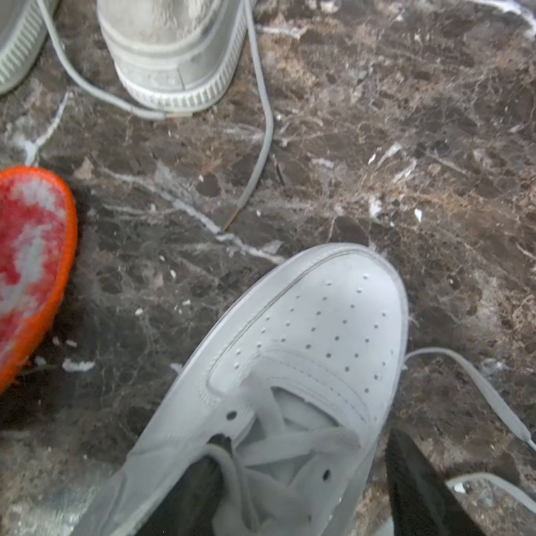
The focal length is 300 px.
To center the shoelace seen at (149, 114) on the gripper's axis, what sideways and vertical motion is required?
It's 110 millimeters to the left and 88 millimeters up in the gripper's frame.

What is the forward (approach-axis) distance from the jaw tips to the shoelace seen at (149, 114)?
170 millimeters more.

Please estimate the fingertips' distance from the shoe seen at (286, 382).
The gap is 31 millimeters.

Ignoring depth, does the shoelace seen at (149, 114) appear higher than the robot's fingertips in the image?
Yes.

